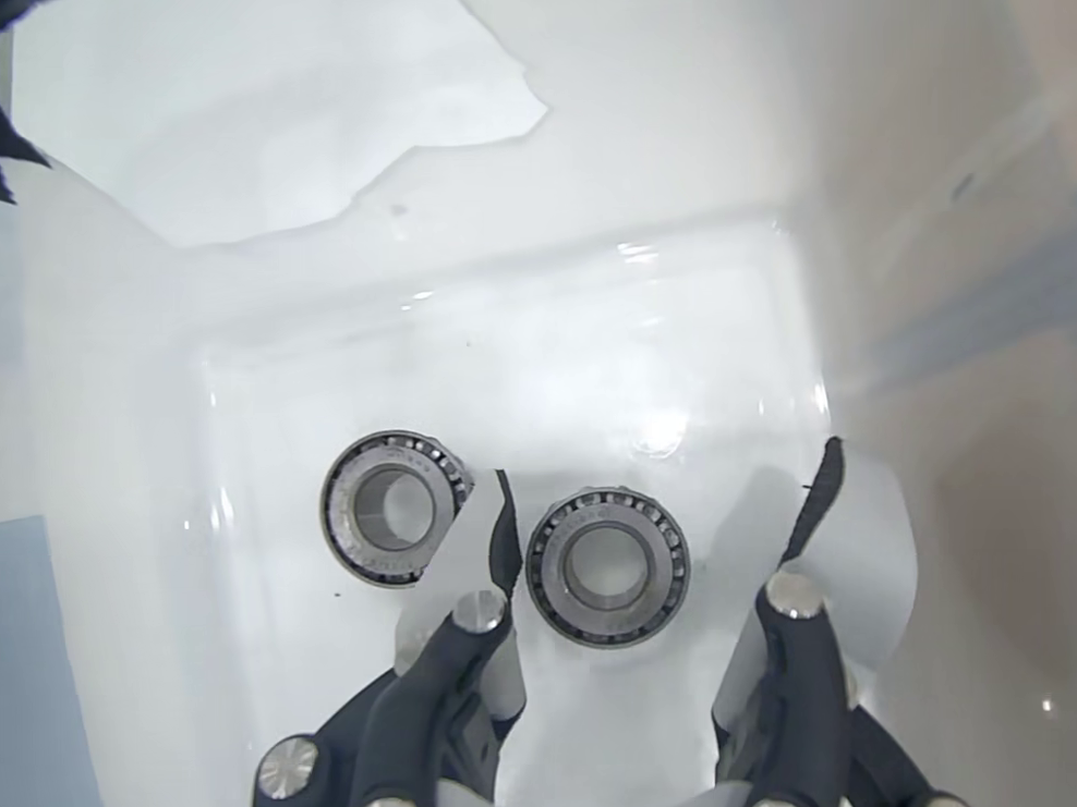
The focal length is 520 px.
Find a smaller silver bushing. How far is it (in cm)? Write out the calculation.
Pixel: (394, 492)
Edges: (349, 569), (426, 436)
Size in the image = sqrt((426 - 349)^2 + (569 - 436)^2) = 154 px
True size ≈ 3.4 cm
Distance from the camera = focal length * true size / size in the image = 520 * 3.4 / 154 = 11.5 cm
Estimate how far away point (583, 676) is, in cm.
12.5
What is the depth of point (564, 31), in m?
0.12
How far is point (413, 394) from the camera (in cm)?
12.7
